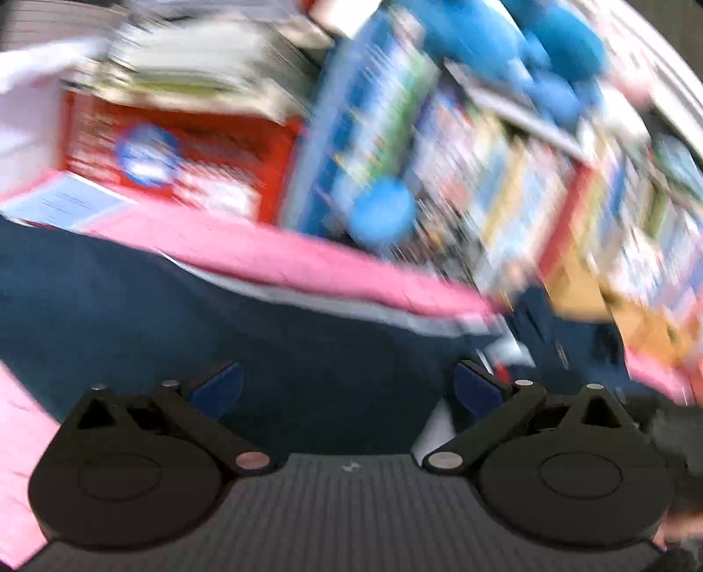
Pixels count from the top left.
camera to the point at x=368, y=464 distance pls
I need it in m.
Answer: 0.060 m.
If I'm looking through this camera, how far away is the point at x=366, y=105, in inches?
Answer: 12.1 in.
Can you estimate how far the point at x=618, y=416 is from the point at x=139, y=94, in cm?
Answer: 38.6 cm.
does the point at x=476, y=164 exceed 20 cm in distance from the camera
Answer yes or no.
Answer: Yes.
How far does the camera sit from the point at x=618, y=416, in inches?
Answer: 2.5 in.
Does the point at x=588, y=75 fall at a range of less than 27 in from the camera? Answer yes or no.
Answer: Yes.
